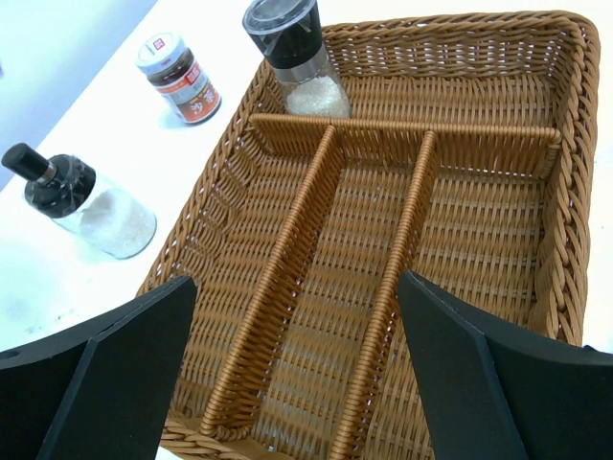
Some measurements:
> Which object has the greater depth, the jar lid seen at (163, 50) or the shaker seen at (81, 200)?
The jar lid, it's more distant.
> teleop here, will the shaker seen at (81, 200) fit between the pads at 40 millimetres open?
no
